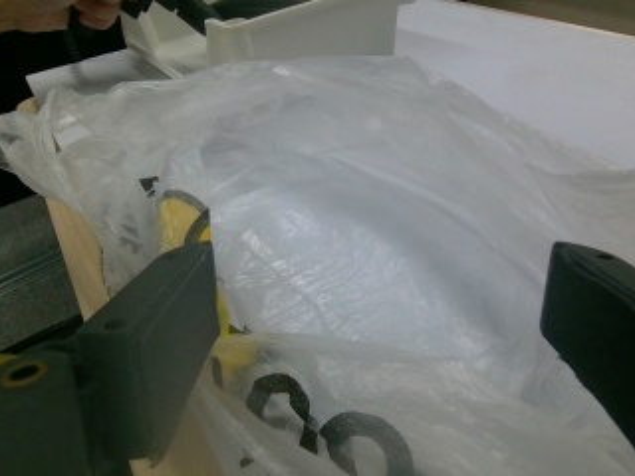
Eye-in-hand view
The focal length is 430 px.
The range from the camera to pixel column 40, row 240 is 54.7 in.
The distance separating pixel column 403, row 288 and pixel column 568, row 292 is roughly 4.8 in.
As far as I can tell, pixel column 46, row 227 is 56.6 in from the camera.
The camera depth at pixel column 135, row 46 is 20.1 in.
Taking depth into account, pixel column 143, row 373 and pixel column 40, row 240 are 61.8 in apart.
Checking pixel column 143, row 373 against pixel column 516, row 60, the farther from the camera turns out to be pixel column 516, row 60.
Comparing how far pixel column 568, row 292 and pixel column 403, row 288 are from the camera, the nearer is pixel column 568, row 292.
